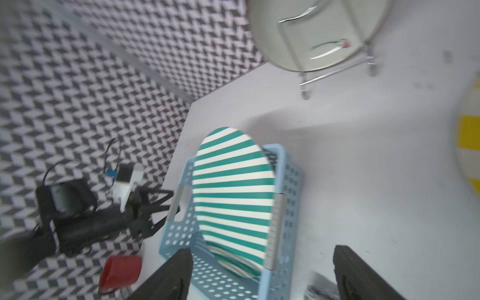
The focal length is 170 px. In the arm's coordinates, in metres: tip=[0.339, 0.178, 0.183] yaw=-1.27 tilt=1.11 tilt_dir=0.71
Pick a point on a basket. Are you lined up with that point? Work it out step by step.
Basket: pixel (285, 207)
Spot straight below the gripper: (336, 253)
Gap right in the picture ≈ -0.036 m
Gap up in the picture ≈ 0.048 m
Picture right, in the arm's axes = (cos(yaw), sin(yaw)) = (cos(-1.27), sin(-1.27)) = (0.296, -0.955)
Picture up, in the arm's axes = (-sin(yaw), cos(yaw)) = (0.955, 0.296)
Move = gap right × picture right + gap up × picture up = -0.036 × (0.296, -0.955) + 0.048 × (0.955, 0.296) = (0.035, 0.049) m
Target = tip + move = (0.339, 0.178) + (0.035, 0.049) = (0.374, 0.227) m
Length of the move = √(0.035² + 0.049²) = 0.060 m
Lined up (within 0.02 m)? 0.060 ≥ 0.02, so no
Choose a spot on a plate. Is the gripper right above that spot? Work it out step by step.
Plate: pixel (234, 187)
Spot straight below the gripper: (336, 253)
Gap right in the picture ≈ -0.127 m
Gap up in the picture ≈ 0.092 m
Picture right, in the arm's axes = (cos(yaw), sin(yaw)) = (cos(-1.27), sin(-1.27)) = (0.296, -0.955)
Picture up, in the arm's axes = (-sin(yaw), cos(yaw)) = (0.955, 0.296)
Move = gap right × picture right + gap up × picture up = -0.127 × (0.296, -0.955) + 0.092 × (0.955, 0.296) = (0.050, 0.149) m
Target = tip + move = (0.339, 0.178) + (0.050, 0.149) = (0.389, 0.327) m
Length of the move = √(0.050² + 0.149²) = 0.157 m
Lined up (within 0.02 m)? 0.157 ≥ 0.02, so no
